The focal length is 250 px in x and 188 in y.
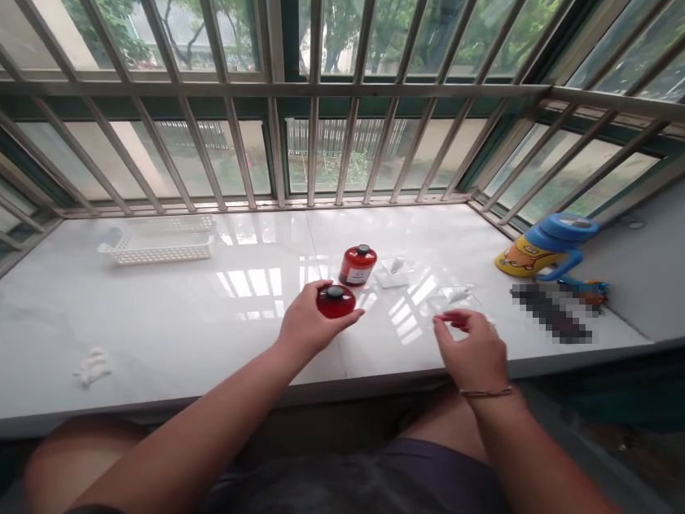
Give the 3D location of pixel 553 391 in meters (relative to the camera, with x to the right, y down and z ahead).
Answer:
(0.782, 0.669, 1.051)

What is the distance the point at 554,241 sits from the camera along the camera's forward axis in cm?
60.2

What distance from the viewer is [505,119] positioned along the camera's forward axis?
82.4 centimetres

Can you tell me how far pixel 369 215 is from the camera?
943mm

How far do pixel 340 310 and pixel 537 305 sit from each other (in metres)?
0.55

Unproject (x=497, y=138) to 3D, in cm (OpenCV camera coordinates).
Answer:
(48.2, -49.4, 86.1)

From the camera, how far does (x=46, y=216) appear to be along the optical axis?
2.236ft

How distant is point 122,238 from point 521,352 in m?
1.07

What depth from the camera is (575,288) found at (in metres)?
0.69

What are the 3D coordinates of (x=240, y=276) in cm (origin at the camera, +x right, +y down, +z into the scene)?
(-53.5, 13.8, 125.4)

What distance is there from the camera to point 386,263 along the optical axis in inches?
23.72

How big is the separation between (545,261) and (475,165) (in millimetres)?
516

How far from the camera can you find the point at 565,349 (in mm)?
569

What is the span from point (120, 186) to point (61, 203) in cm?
206.1

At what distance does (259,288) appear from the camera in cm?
136.9

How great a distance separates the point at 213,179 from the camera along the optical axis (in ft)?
2.29

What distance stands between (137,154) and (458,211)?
7.286 ft
